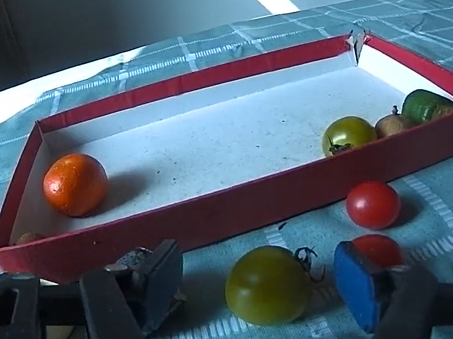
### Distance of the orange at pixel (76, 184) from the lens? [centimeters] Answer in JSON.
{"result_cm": 24.6}

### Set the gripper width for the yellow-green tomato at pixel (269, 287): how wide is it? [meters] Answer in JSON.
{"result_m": 0.034}

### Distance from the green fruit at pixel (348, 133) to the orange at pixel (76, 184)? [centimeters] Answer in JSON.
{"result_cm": 16.8}

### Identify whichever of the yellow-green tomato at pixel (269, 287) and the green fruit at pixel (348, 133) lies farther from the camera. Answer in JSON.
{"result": "green fruit"}

